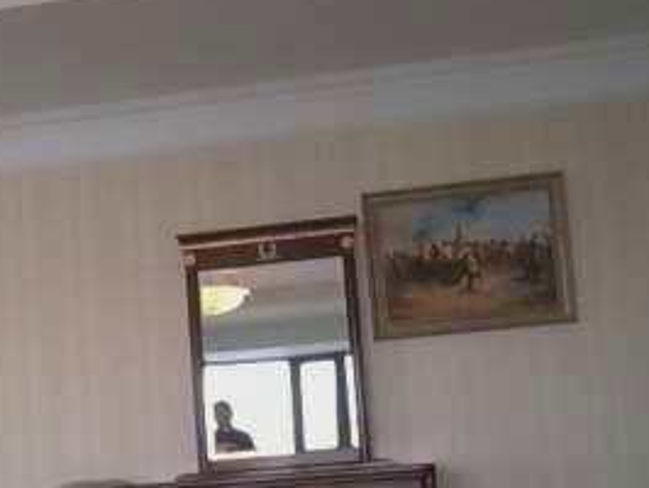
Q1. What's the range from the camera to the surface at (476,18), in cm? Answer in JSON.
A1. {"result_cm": 366.3}

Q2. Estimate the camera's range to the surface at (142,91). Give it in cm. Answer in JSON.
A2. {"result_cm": 396.8}

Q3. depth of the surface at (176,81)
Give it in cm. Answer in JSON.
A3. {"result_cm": 392.4}

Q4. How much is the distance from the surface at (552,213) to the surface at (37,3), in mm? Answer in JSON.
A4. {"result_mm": 2047}

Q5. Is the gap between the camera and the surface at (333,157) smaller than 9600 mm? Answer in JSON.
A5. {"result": true}

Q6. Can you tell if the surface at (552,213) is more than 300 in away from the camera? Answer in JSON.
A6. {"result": false}

